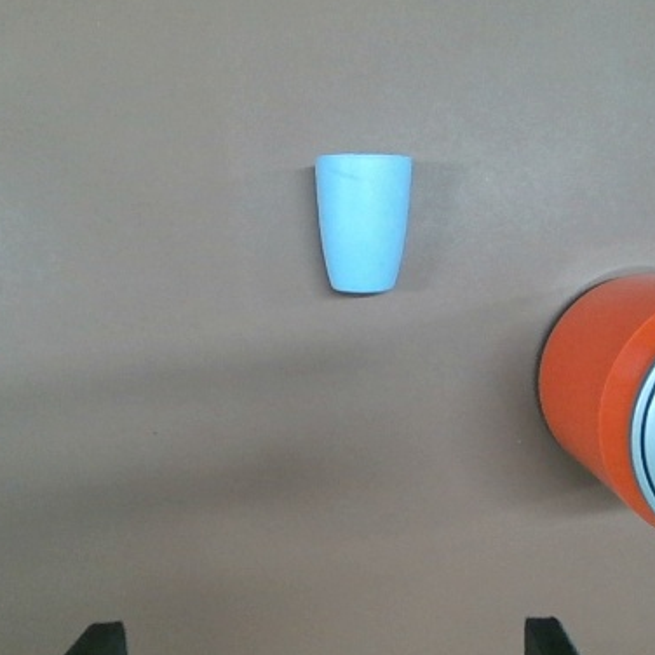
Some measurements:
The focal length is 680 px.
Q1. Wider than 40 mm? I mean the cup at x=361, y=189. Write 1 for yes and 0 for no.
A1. 1

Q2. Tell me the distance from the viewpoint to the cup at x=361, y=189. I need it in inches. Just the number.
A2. 20.2

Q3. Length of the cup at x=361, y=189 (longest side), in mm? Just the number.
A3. 110

